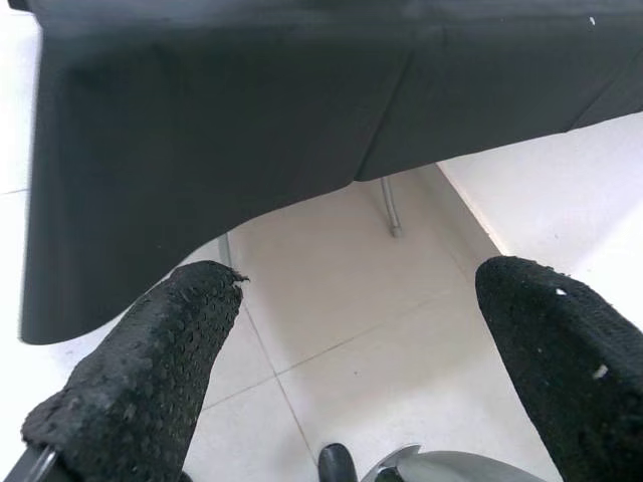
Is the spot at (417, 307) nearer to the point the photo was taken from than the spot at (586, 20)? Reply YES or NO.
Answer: NO
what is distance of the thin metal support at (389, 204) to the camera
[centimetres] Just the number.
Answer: 111.0
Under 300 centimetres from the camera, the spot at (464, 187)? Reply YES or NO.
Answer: YES
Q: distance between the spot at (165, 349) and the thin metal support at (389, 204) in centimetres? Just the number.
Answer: 107.2
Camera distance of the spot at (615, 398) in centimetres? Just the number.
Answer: 5.9
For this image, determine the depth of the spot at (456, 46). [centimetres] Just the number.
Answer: 24.4
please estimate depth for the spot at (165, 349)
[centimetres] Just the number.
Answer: 6.4
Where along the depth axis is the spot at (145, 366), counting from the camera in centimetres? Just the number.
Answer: 6.0
